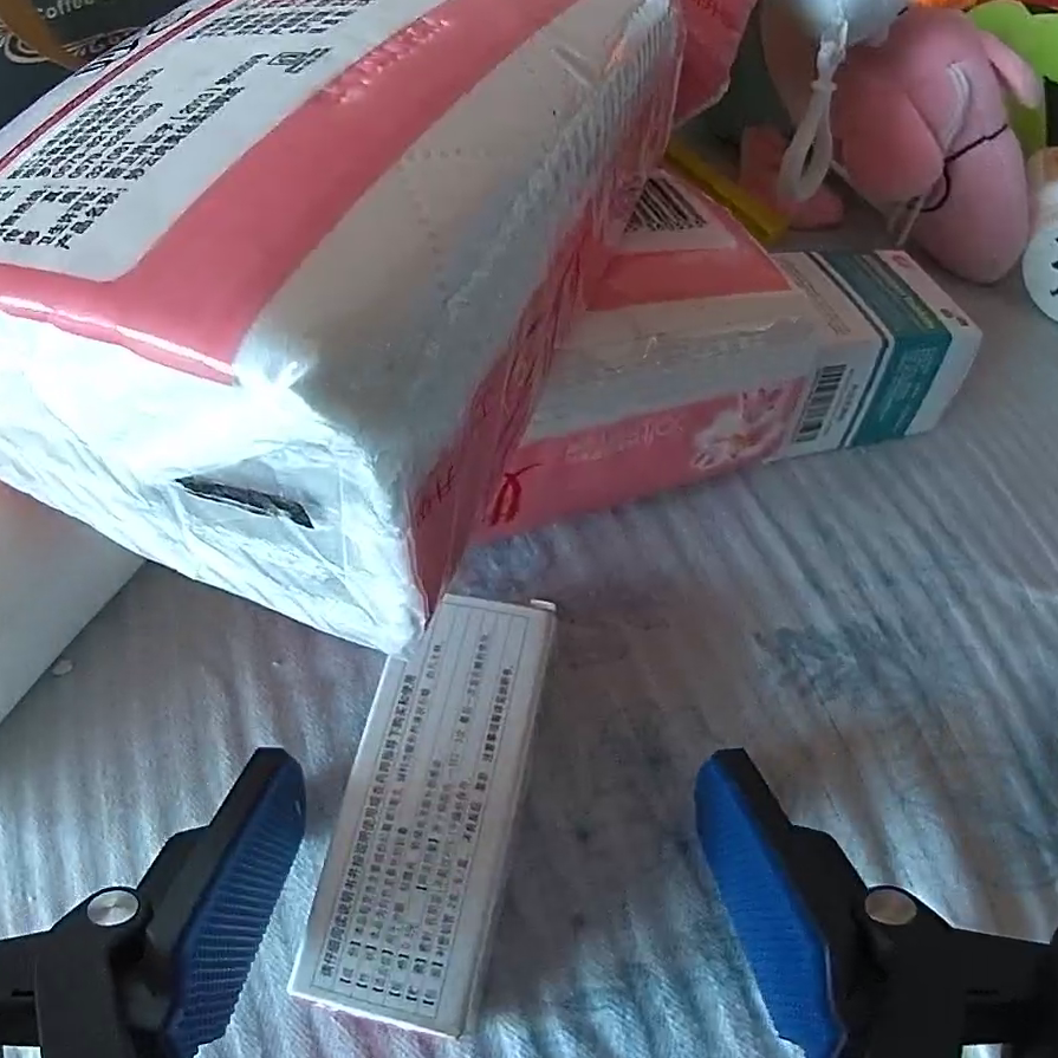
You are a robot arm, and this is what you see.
1. Output the position of the tissue pack relative to the camera: x, y, z in inches, axes x right, y down, z forward.
(-0.7, -0.8, 1.9)
